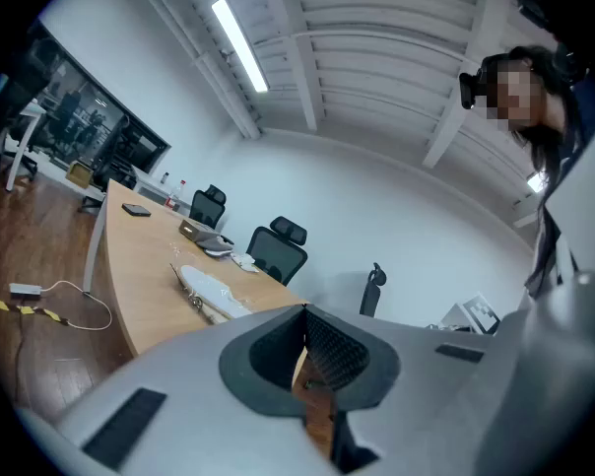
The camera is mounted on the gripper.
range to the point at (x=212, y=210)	73 in
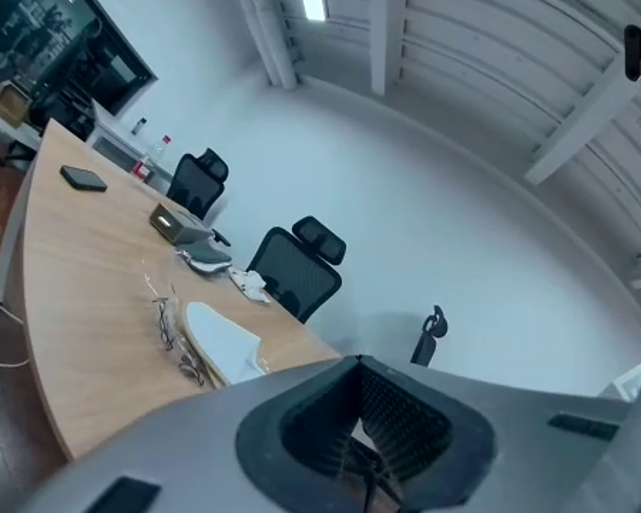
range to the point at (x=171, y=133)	88 in
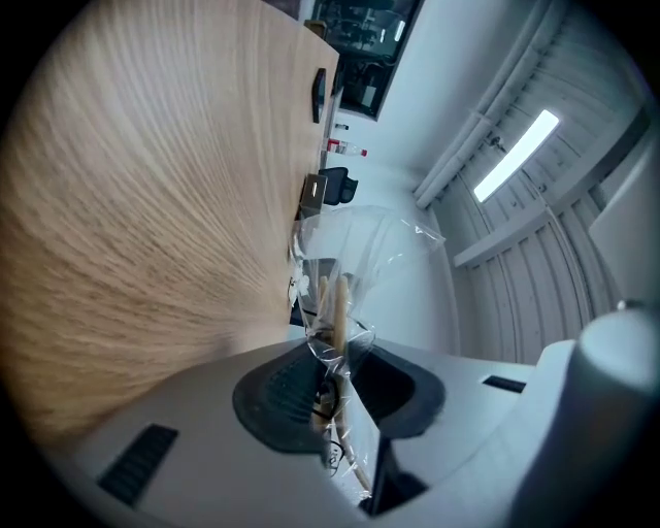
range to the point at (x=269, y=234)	9 in
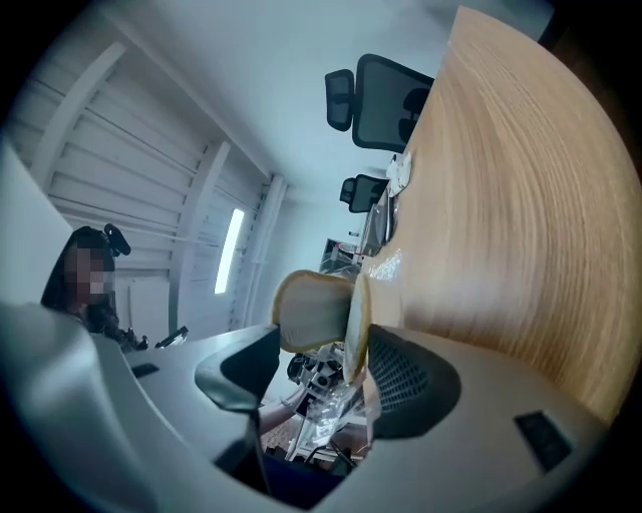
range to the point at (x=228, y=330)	121 in
